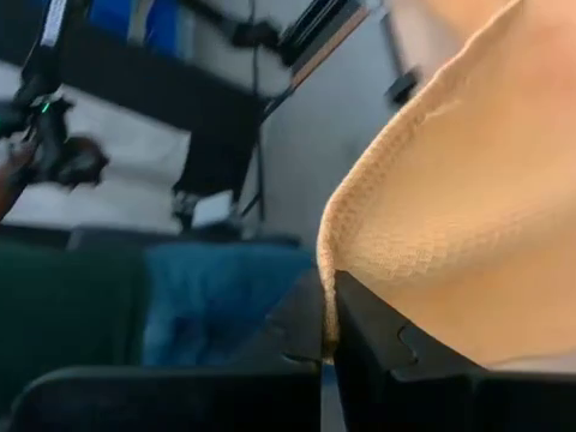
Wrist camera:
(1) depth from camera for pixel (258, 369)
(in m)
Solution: 0.04 m
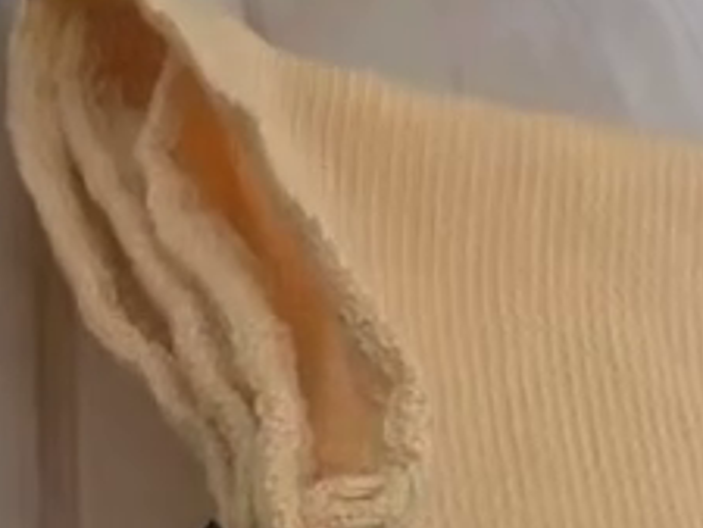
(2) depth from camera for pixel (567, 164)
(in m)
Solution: 0.23 m
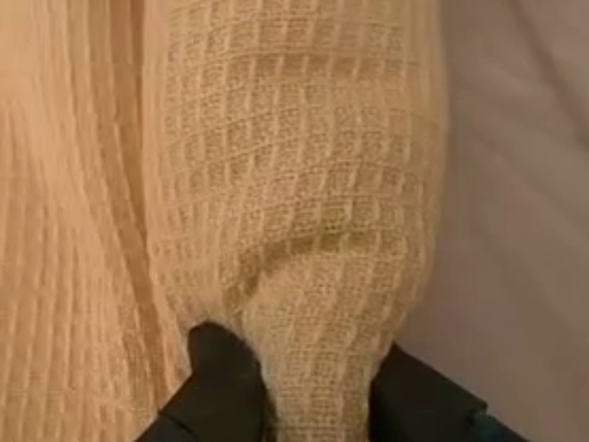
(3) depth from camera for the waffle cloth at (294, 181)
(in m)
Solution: 0.09 m
